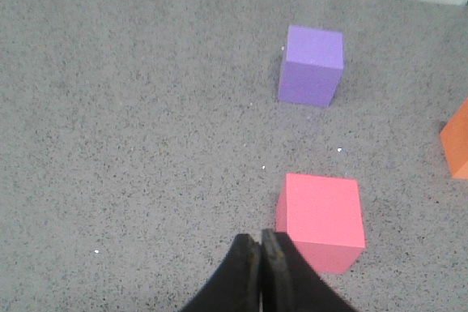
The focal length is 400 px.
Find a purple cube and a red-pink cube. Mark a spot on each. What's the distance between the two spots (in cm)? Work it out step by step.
Purple cube: at (312, 69), depth ~ 41.5 cm
Red-pink cube: at (319, 209), depth ~ 31.3 cm
Offset across the image ~ 13.6 cm
Depth offset = 41.5 - 31.3 = 10.2 cm
Straight-line distance = sqrt(offset across the image**2 + depth offset**2) = sqrt(13.6**2 + 10.2**2) = 17.0 cm
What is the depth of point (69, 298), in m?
0.312
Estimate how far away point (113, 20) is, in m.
0.506
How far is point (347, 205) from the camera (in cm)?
31.8
